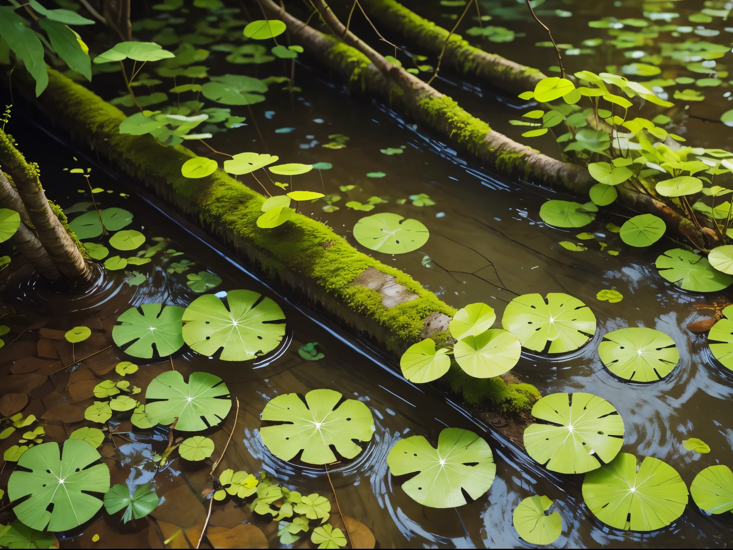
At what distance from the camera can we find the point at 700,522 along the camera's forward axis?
65.6 inches

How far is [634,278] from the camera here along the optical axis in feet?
8.17

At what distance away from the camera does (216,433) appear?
199 cm

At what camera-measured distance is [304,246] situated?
7.92 feet

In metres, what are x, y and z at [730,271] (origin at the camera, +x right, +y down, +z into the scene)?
(1.71, -0.01, 2.30)

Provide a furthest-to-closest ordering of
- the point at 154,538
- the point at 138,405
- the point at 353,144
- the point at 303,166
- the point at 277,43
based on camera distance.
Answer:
the point at 277,43, the point at 353,144, the point at 303,166, the point at 138,405, the point at 154,538

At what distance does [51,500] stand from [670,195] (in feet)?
9.80

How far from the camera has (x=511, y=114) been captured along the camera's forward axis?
372 centimetres

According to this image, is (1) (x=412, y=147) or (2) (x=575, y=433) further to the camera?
(1) (x=412, y=147)

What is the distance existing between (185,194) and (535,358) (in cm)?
202

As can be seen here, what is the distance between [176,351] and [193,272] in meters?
0.51

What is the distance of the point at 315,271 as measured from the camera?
2329 mm

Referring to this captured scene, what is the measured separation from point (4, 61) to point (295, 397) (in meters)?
3.08

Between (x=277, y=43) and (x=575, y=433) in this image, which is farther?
(x=277, y=43)

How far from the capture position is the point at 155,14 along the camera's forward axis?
4.72 meters

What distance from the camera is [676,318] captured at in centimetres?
229

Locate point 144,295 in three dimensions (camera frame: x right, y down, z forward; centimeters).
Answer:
(-111, 10, 251)

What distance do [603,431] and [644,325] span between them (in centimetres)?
72

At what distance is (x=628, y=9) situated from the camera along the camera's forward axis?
4.59m

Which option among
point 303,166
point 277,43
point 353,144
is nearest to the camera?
point 303,166

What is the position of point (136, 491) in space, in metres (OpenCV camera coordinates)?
(-0.83, 0.78, 1.81)

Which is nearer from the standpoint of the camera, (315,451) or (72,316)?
(315,451)

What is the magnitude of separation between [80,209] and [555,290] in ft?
8.84
